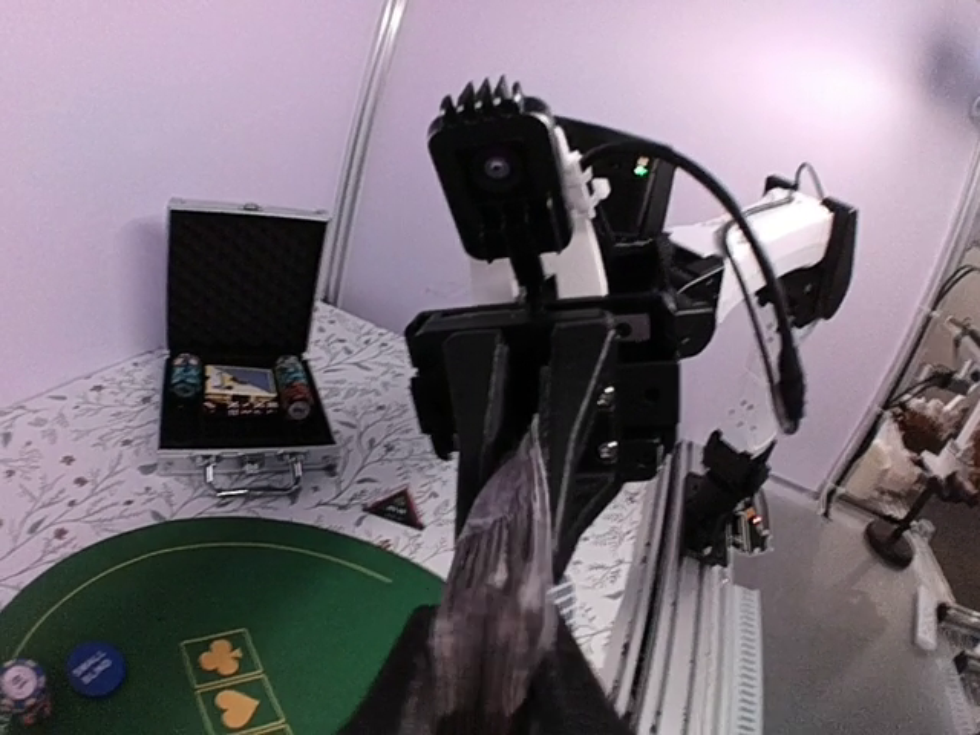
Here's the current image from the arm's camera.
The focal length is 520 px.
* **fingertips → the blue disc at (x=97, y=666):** 37.1 cm
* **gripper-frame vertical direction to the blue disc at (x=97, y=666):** down
